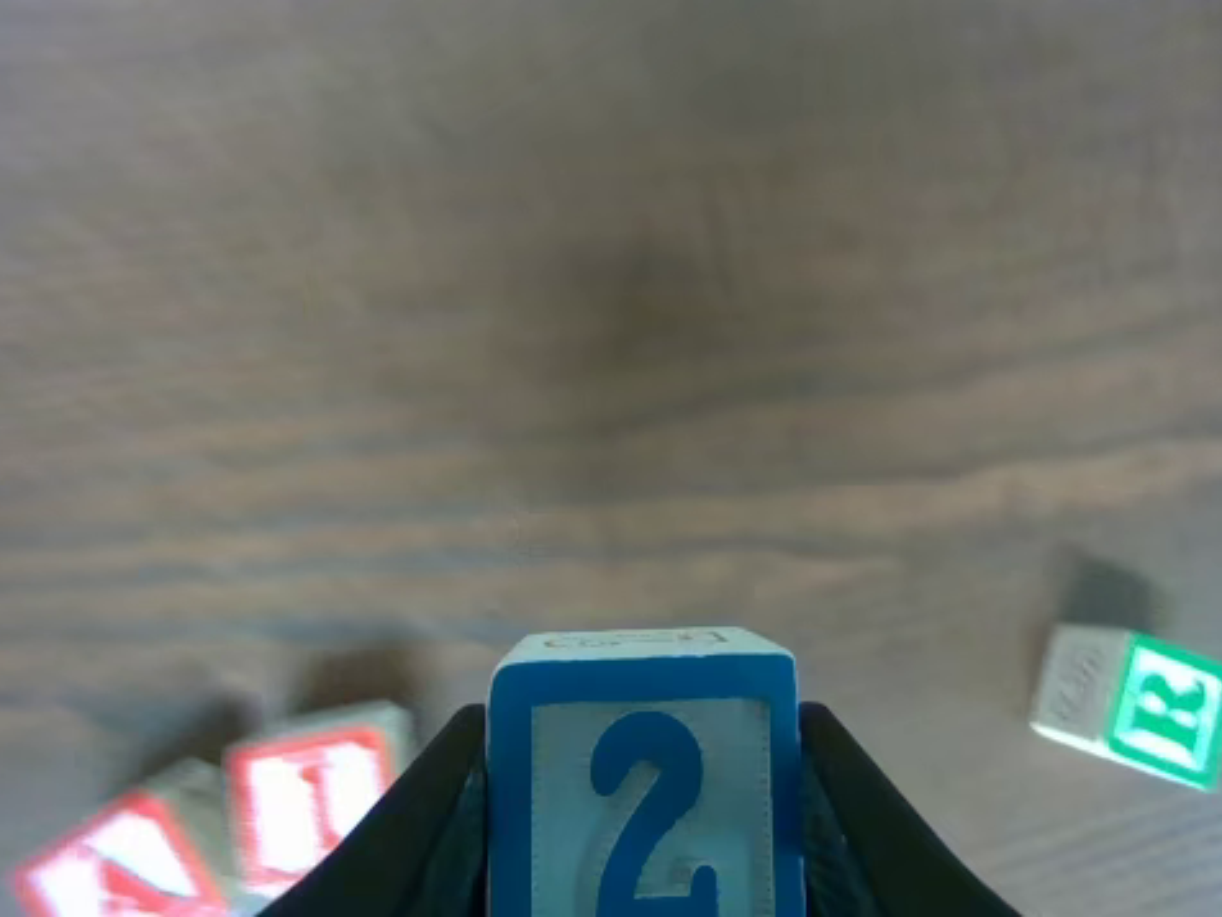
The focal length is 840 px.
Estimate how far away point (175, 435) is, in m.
0.208
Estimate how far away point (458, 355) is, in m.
0.219
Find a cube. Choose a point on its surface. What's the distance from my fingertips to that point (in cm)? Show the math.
Where the fingertips would meet: pixel (629, 751), depth ≈ 9.5 cm
Cube: pixel (1135, 699), depth ≈ 19.6 cm
Forward = object depth - fingertip depth = 19.6 - 9.5 = 10.1 cm
Right of the fingertips ≈ 11.9 cm
Down from the fingertips ≈ 2.4 cm
Distance = √(forward² + right² + down²) = √(10.1² + 11.9² + 2.4²) = 15.8 cm
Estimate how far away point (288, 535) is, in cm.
20.7
